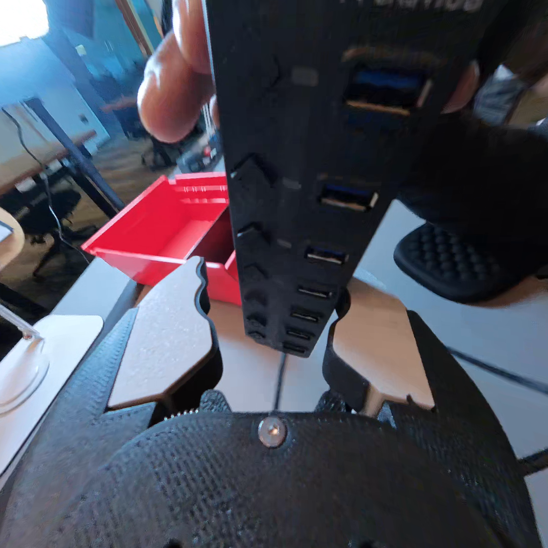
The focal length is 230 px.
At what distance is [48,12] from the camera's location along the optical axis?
42.5cm

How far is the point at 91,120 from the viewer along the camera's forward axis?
189.34 inches

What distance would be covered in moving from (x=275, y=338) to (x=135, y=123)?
383.5cm

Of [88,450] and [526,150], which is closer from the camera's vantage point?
[88,450]

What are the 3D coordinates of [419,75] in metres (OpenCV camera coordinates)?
(0.027, -0.037, 0.043)

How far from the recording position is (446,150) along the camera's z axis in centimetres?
21.1

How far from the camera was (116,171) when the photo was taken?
3.49 m

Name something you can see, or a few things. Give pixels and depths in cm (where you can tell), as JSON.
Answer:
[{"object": "red bin", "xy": [154, 237], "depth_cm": 47.0}, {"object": "grey table", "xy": [462, 335], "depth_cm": 24.3}, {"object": "thin black cable", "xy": [280, 376]}, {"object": "black USB hub", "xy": [299, 183], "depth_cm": 6.3}]

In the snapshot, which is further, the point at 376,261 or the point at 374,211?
the point at 376,261

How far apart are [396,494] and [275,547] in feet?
0.07

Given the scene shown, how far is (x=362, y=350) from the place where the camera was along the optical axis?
72 millimetres

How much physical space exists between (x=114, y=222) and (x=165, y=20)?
0.47 meters

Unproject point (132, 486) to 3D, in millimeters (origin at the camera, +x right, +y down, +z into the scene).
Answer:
(-26, 39, 42)

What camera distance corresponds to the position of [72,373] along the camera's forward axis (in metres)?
0.34

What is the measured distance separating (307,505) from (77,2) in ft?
2.47

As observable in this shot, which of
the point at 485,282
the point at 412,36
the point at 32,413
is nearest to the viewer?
the point at 412,36

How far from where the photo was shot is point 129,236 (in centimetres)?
42.6

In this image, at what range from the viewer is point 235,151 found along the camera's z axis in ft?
0.20
